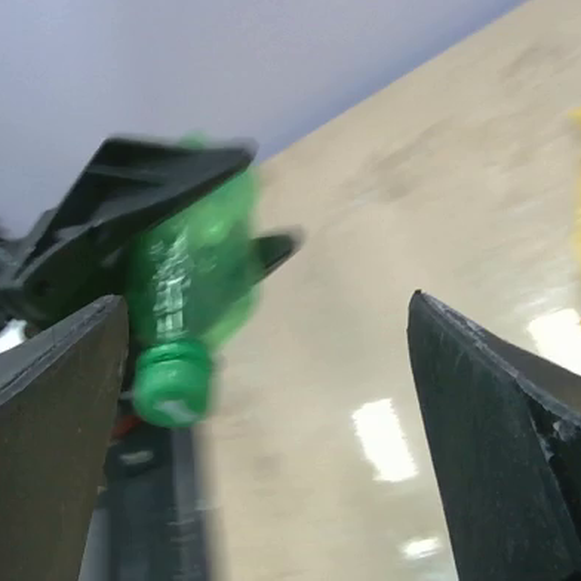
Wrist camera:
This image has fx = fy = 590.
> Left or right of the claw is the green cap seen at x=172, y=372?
Left
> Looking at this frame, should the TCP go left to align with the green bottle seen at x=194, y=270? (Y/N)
Y
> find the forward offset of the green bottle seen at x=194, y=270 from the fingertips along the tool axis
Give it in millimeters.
67 millimetres
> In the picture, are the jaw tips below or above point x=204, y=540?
Above
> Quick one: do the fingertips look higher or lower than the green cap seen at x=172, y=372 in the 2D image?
Higher
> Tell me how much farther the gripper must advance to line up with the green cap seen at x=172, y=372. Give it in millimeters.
19 millimetres
